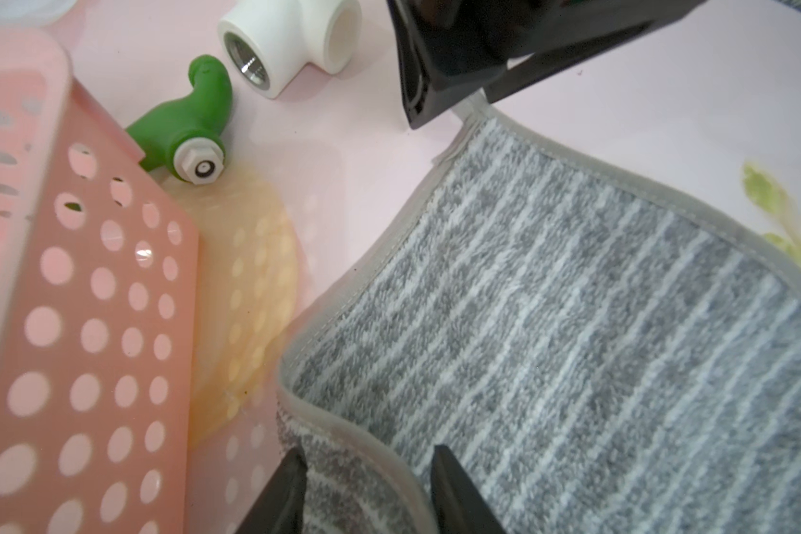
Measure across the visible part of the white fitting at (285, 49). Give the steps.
Actual span ≈ 6.8 cm
Edges: (225, 49), (355, 49)
Apparent span = 355 − 225 = 130 px
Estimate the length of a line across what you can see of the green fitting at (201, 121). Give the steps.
Actual span ≈ 5.3 cm
Edges: (159, 166), (232, 90)
Apparent span = √((232 − 159)² + (166 − 90)²) = 105 px
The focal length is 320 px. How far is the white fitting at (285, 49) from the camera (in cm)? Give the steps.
Distance = focal length × actual span / apparent span = 320 × 6.8 / 130 = 16.7 cm
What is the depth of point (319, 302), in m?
0.145
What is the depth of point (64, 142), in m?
0.083
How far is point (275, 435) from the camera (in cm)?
13.2
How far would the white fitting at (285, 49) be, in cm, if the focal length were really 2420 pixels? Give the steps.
Distance = focal length × actual span / apparent span = 2420 × 6.8 / 130 = 126.6 cm
